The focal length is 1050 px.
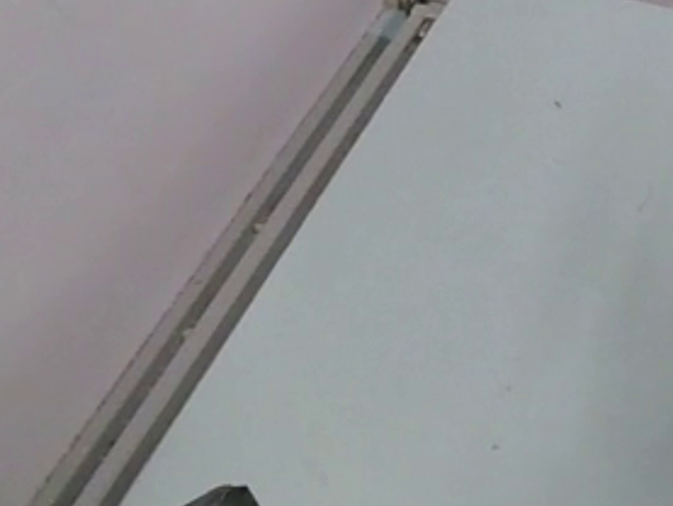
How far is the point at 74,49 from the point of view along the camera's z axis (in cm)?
50.1

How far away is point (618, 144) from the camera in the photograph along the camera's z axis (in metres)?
0.57

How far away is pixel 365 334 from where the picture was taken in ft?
1.68

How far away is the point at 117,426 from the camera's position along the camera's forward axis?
558mm

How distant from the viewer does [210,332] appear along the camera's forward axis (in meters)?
0.58

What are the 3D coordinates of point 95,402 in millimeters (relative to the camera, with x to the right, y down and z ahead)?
(-119, 77, 563)

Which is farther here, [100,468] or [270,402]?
[100,468]

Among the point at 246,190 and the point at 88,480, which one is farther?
the point at 246,190

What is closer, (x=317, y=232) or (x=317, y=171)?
(x=317, y=232)

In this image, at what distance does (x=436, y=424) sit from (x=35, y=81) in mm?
222

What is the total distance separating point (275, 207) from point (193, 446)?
7.91 inches

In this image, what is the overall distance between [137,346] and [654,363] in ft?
0.90

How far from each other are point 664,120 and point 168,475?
12.86 inches

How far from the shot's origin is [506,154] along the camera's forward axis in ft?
1.90

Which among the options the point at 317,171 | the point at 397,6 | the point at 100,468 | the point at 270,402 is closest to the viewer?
the point at 270,402

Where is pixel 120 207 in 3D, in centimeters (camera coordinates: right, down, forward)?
(-10.1, -2.0, 55.1)

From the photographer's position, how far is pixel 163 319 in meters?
0.60

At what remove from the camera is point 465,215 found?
1.818 ft

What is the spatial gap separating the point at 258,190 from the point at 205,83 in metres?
0.08

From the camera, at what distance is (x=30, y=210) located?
1.630ft

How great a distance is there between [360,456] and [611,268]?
0.519 ft

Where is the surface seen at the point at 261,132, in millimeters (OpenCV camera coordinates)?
(-40, -69, 652)

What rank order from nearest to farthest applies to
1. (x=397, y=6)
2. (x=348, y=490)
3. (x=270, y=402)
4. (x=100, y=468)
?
(x=348, y=490) < (x=270, y=402) < (x=100, y=468) < (x=397, y=6)
